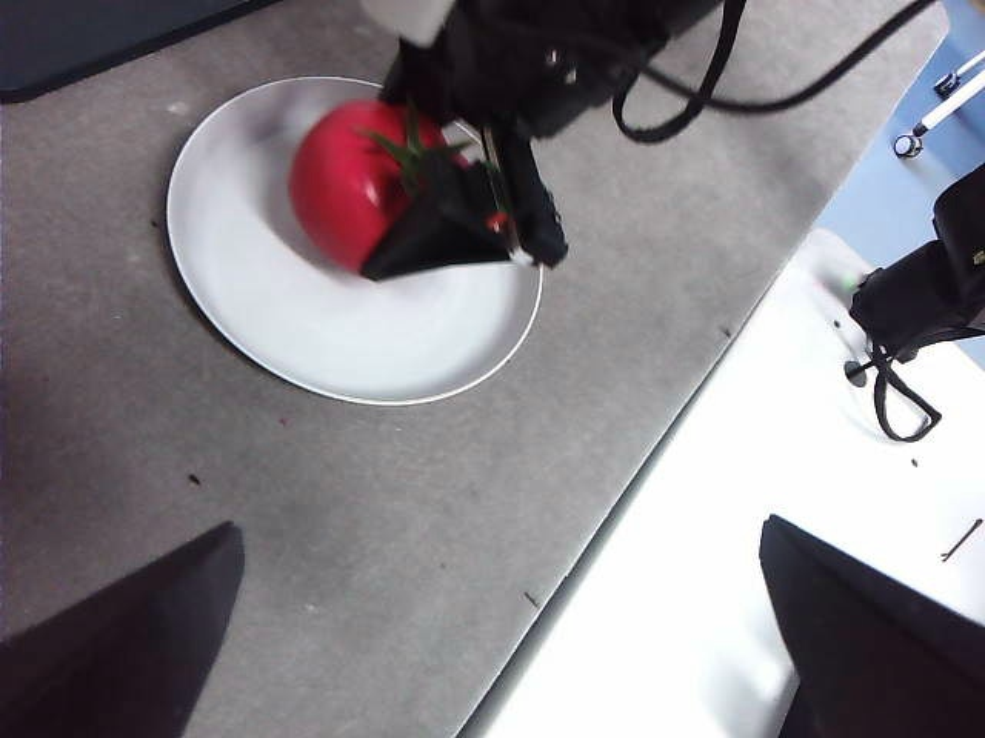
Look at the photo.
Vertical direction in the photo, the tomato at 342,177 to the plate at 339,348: down.
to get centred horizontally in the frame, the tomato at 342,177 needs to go right.
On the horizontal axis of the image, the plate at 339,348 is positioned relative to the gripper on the left.
